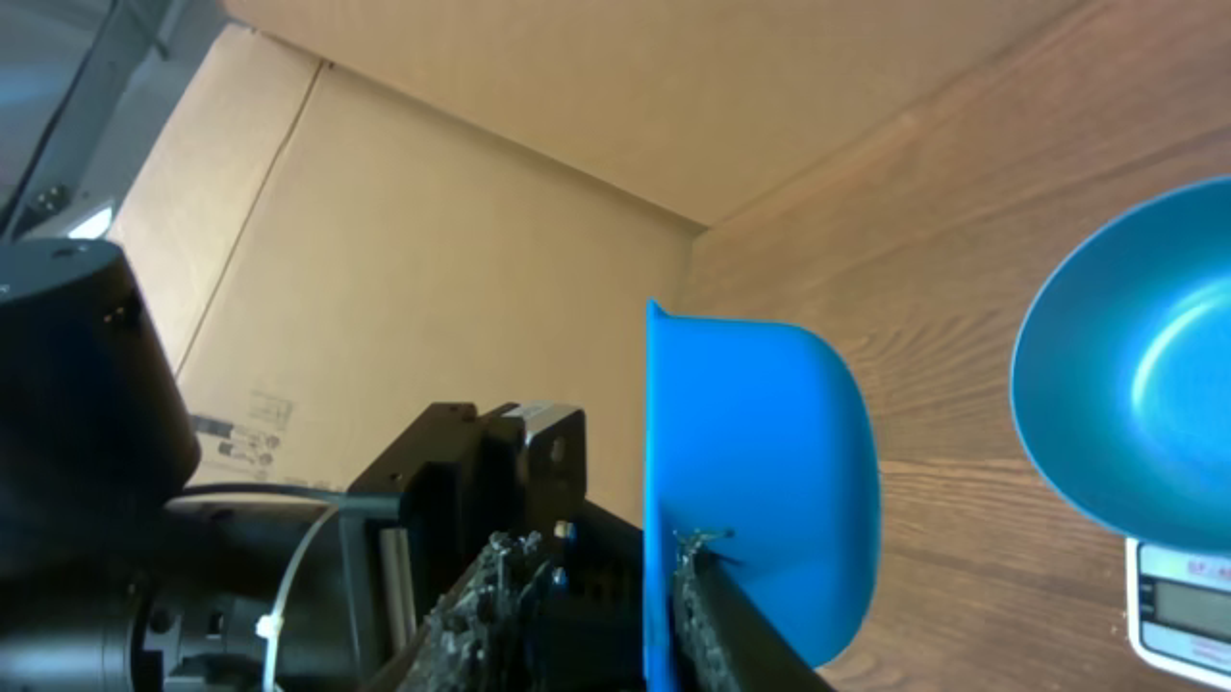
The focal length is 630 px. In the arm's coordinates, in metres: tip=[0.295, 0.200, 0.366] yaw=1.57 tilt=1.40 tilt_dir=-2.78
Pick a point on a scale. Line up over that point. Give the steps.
Scale: at (1178, 579)
Going straight down, the gripper lands: right of the picture
Error right in the picture ≈ -0.073 m
Error up in the picture ≈ 0.090 m
Picture right, in the arm's axes = (cos(yaw), sin(yaw)) = (cos(1.57), sin(1.57)) = (0.001, 1.000)
Picture up, in the arm's axes = (-sin(yaw), cos(yaw)) = (-1.000, 0.001)
Move = error right × picture right + error up × picture up = -0.073 × (0.001, 1.000) + 0.090 × (-1.000, 0.001) = (-0.090, -0.073) m
New position = tip + move = (0.295, 0.200) + (-0.090, -0.073) = (0.205, 0.127) m
Distance to move = √((-0.090)² + (-0.073)²) = 0.116 m
Lined up before the move (within 0.02 m)? 0.116 ≥ 0.02, so no
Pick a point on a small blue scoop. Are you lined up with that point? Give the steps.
Small blue scoop: at (758, 431)
Going straight down, the gripper lands: right of the picture
Error right in the picture ≈ 0.007 m (as if seen from straight overhead; perspective puts the point's pixel left of the landing spot)
Error up in the picture ≈ 0.030 m
Picture right, in the arm's axes = (cos(yaw), sin(yaw)) = (cos(1.57), sin(1.57)) = (0.001, 1.000)
Picture up, in the arm's axes = (-sin(yaw), cos(yaw)) = (-1.000, 0.001)
Move = error right × picture right + error up × picture up = 0.007 × (0.001, 1.000) + 0.030 × (-1.000, 0.001) = (-0.030, 0.007) m
New position = tip + move = (0.295, 0.200) + (-0.030, 0.007) = (0.265, 0.207) m
Distance to move = √((-0.030)² + 0.007²) = 0.031 m
Lined up (within 0.02 m)? 0.031 ≥ 0.02, so no
